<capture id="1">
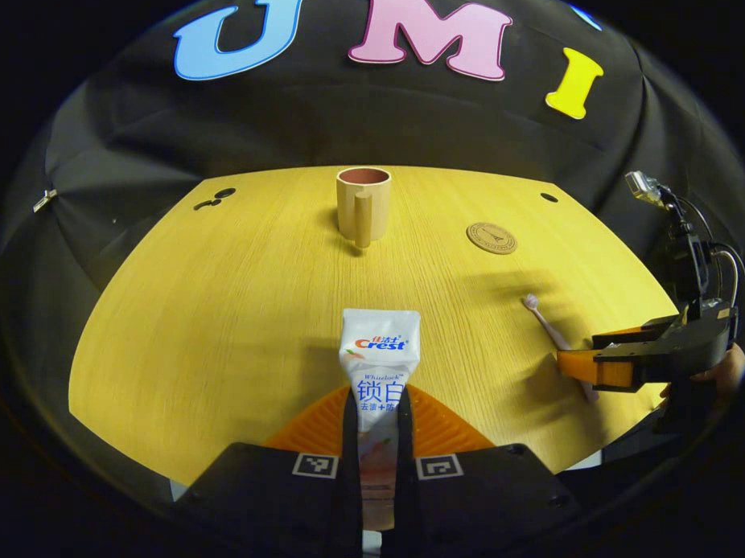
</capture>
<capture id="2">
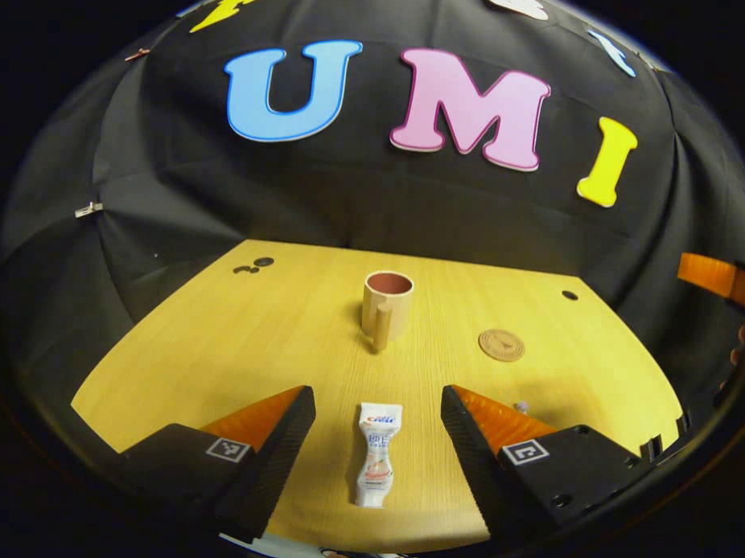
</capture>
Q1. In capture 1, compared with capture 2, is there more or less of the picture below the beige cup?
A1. More.

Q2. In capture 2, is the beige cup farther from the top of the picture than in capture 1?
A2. Yes.

